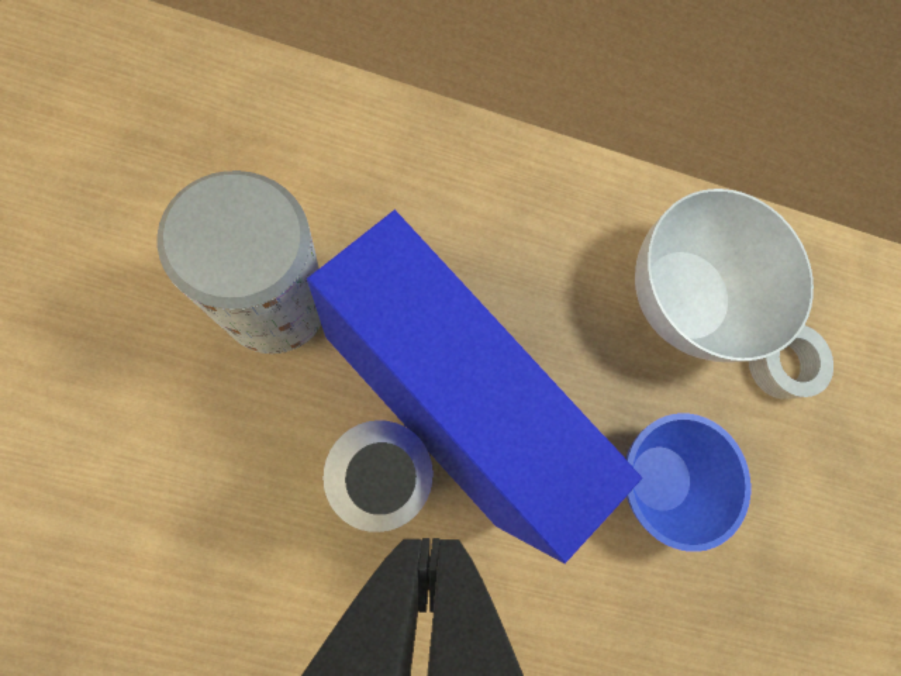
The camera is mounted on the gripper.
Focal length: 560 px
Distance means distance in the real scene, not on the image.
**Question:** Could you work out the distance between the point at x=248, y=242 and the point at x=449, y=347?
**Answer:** 10.1 centimetres

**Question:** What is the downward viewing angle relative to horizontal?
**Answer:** 75°

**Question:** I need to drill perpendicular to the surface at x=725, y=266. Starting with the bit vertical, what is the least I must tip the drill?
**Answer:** 47°

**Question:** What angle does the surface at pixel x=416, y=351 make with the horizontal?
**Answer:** 0°

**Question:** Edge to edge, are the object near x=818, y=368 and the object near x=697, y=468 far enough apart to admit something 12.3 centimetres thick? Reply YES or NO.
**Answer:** NO

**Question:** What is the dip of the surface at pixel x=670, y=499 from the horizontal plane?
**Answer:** 1°

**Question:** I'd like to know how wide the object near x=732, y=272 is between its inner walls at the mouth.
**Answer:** 11.0 centimetres

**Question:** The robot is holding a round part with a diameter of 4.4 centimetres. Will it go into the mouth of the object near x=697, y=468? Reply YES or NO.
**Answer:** YES

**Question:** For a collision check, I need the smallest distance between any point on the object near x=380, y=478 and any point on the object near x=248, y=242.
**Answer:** 6.6 centimetres

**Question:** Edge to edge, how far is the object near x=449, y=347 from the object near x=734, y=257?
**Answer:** 10.4 centimetres

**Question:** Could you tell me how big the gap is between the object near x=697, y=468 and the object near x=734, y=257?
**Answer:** 3.6 centimetres

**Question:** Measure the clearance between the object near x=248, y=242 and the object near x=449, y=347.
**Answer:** 0.6 centimetres

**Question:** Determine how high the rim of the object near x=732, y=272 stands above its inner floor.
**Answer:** 5.2 centimetres

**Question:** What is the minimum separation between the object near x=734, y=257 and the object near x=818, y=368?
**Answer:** 1.5 centimetres

